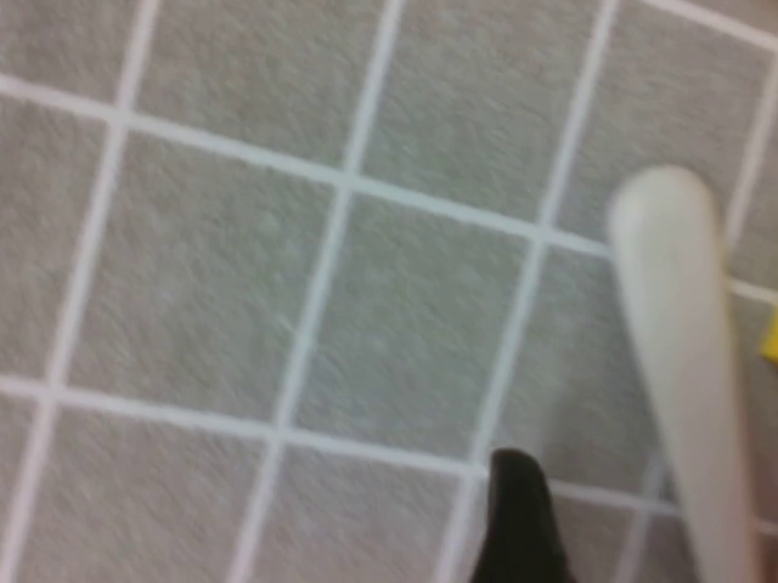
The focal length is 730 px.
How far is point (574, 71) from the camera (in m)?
0.141
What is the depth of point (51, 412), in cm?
12.7
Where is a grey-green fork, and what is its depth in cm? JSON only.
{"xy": [681, 364], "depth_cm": 14.8}
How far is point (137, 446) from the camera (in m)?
0.131
